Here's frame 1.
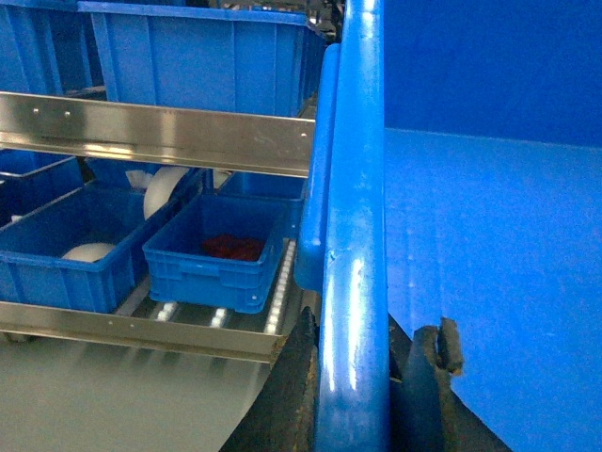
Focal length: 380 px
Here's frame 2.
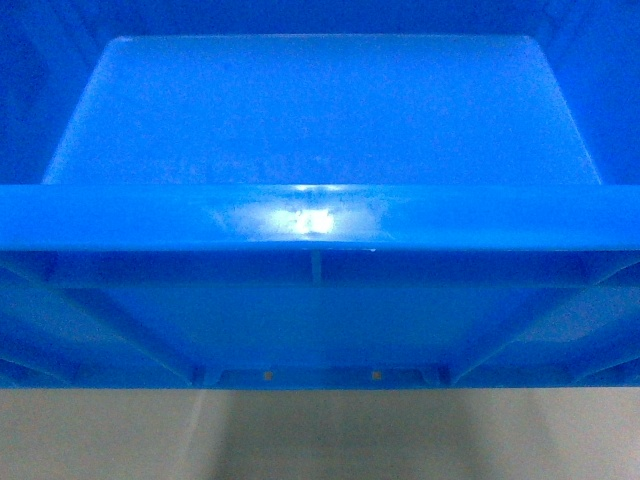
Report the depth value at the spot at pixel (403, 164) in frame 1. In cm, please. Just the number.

30.0

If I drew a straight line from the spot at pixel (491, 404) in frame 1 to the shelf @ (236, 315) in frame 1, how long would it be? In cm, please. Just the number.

89.0

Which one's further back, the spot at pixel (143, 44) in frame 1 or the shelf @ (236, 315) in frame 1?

shelf @ (236, 315) in frame 1

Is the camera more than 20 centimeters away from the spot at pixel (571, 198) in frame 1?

Yes.

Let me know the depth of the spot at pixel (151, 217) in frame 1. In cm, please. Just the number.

110.3

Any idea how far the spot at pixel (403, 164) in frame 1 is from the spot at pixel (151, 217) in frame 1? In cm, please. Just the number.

96.4

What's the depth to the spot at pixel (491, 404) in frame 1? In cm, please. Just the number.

22.0

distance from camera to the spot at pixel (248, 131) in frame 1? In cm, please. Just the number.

59.3

